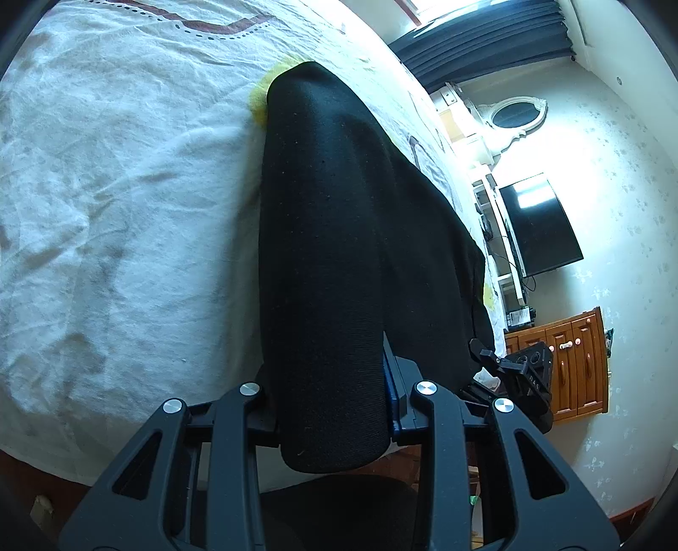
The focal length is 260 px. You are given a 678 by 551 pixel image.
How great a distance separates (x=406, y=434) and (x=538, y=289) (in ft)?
6.786

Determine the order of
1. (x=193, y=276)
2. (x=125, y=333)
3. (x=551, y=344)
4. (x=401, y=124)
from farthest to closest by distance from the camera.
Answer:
(x=551, y=344) → (x=401, y=124) → (x=193, y=276) → (x=125, y=333)

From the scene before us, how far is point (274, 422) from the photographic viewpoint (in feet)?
0.222

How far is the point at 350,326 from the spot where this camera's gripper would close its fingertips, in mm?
53

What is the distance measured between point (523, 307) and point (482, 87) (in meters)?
2.634

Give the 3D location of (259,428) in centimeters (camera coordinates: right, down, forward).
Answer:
(-2.3, 4.4, 6.4)

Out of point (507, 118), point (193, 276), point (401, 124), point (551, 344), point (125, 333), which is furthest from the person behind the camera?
point (507, 118)

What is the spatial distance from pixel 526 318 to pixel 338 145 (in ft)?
5.881

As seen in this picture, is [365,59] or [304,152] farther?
[365,59]

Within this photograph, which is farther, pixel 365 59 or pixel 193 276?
pixel 365 59

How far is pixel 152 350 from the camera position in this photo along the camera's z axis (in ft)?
0.247

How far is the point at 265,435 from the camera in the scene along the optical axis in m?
0.064

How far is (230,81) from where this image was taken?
13.7 centimetres

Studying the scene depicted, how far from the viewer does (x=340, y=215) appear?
3.71 inches

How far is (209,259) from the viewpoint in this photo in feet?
0.343

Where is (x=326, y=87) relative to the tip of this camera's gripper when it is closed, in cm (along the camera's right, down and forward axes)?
(-0.7, -16.2, 1.4)

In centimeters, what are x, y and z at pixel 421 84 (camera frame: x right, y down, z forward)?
(94.1, -213.0, 225.6)

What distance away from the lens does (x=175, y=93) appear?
102 mm

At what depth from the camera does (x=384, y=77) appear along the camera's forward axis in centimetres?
51.6

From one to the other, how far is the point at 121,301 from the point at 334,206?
87 mm

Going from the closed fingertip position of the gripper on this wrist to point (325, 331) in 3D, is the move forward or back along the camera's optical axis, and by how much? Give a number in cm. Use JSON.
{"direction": "back", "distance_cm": 5.3}

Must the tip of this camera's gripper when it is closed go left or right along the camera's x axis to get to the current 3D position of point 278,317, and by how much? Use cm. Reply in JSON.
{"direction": "left", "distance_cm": 1.9}

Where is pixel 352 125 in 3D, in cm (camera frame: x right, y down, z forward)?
(0.9, -9.3, 14.4)

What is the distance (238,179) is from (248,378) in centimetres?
10.0

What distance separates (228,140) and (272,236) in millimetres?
83

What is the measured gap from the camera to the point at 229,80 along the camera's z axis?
13.6 cm
